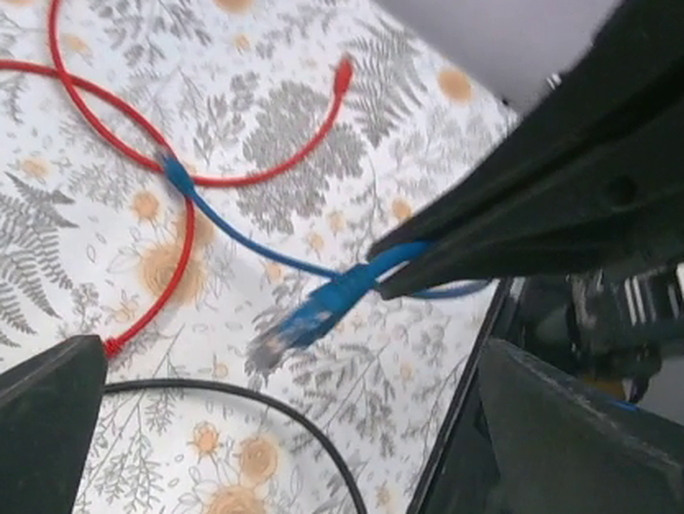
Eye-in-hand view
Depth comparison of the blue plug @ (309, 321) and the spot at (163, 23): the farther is the spot at (163, 23).
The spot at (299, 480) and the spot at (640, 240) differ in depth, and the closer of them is the spot at (640, 240).
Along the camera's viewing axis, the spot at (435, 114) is twenty-five inches out.
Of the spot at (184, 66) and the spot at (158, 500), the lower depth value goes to the spot at (158, 500).
